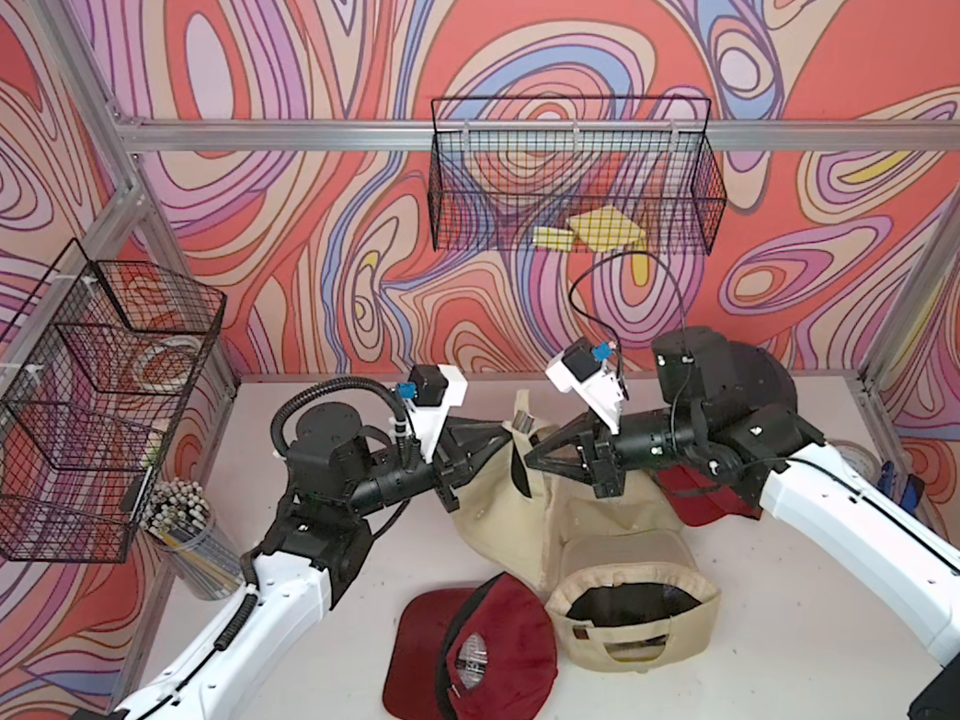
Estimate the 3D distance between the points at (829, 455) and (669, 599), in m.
0.399
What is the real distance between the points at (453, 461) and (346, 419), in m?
0.108
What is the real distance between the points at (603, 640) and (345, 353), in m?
0.728
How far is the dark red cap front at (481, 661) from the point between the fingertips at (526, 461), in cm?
32.8
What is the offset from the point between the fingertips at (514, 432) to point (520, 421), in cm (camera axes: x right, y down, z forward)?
0.7, -1.1, -1.4
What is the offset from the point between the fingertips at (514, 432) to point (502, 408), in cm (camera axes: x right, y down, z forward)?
-1.2, -2.4, -1.9
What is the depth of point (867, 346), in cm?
122.5
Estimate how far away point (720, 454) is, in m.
0.574
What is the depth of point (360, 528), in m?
0.617
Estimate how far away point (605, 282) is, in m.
1.127
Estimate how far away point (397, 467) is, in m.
0.654
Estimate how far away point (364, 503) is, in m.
0.649
